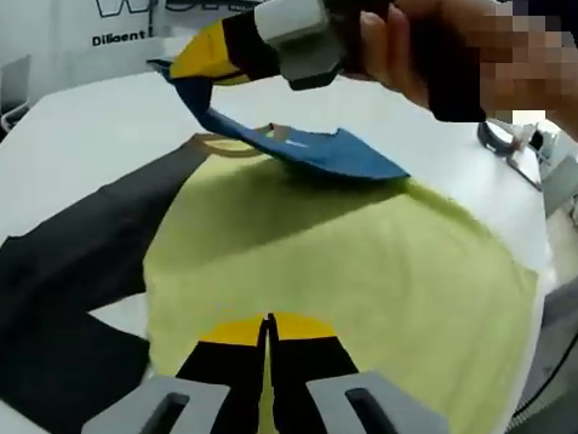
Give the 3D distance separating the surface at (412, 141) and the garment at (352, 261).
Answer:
15.3 inches
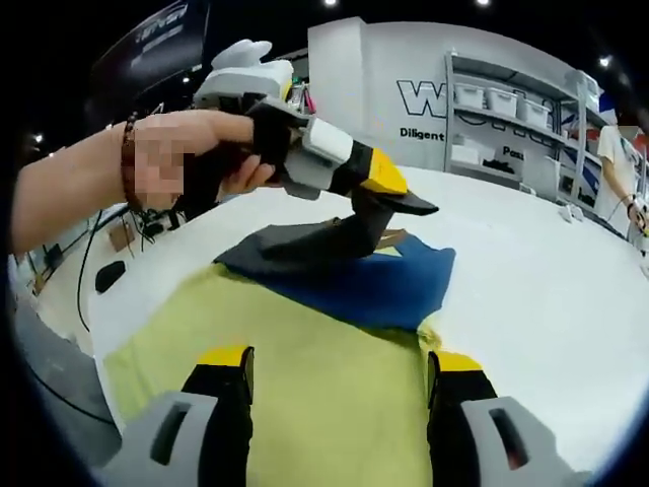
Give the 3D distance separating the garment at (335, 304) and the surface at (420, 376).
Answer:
4.4 inches
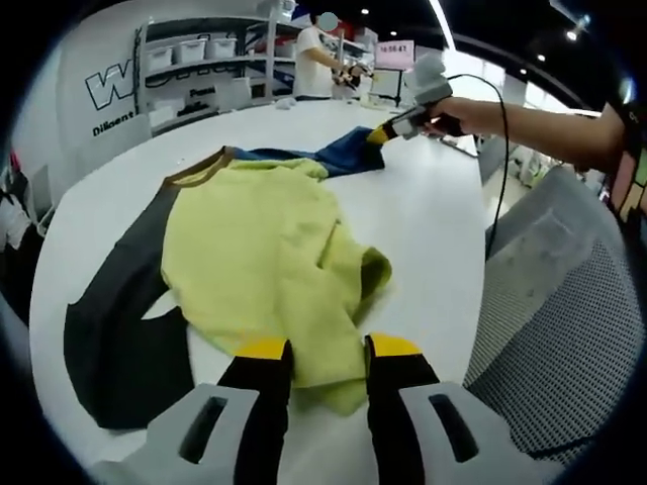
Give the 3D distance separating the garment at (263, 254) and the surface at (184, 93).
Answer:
111.3 inches
